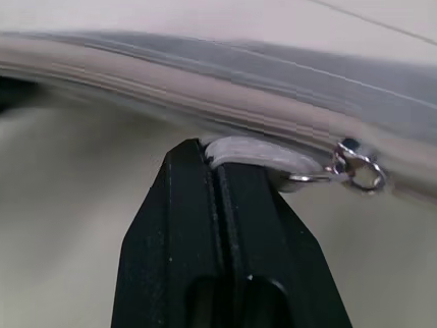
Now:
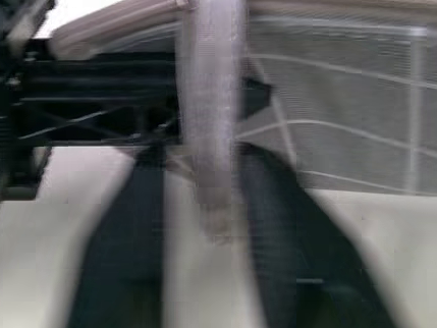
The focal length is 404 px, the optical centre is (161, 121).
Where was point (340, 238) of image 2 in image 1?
on the gripper
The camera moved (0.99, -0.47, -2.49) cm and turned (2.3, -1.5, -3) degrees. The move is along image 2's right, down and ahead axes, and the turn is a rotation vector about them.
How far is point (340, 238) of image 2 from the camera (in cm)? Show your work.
In image 1: it moves with the camera, so can't triangulate
Depth by eye ≈ 6.8 cm
